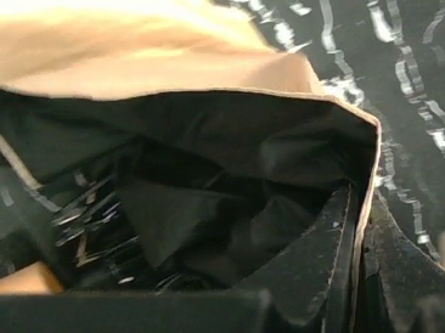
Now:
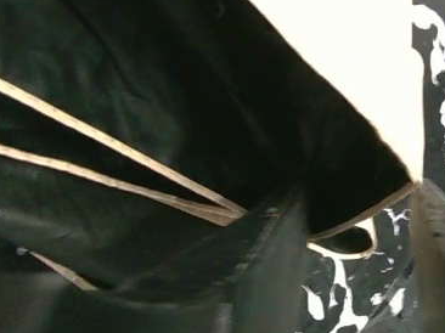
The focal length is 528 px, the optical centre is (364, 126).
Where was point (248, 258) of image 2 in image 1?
on the gripper
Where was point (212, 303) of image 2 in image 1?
on the gripper
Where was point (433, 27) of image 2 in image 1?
out of view
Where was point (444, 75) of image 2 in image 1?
out of view
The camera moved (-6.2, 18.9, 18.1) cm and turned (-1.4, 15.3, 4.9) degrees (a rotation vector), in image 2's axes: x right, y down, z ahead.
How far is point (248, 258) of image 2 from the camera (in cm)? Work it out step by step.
Match in image 1: it moves with the camera, so can't triangulate
Estimated depth ~ 8.9 cm
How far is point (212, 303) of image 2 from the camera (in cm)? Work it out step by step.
Match in image 1: it moves with the camera, so can't triangulate
Estimated depth ~ 6.6 cm
